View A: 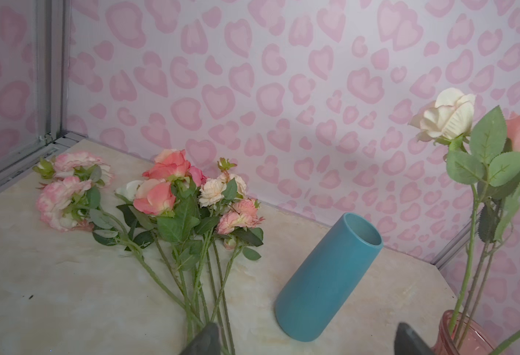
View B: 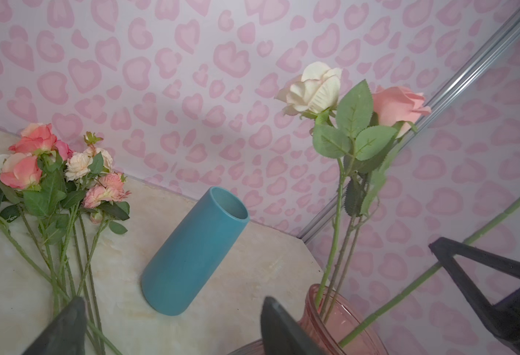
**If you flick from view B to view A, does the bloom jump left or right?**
right

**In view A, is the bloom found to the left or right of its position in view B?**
right

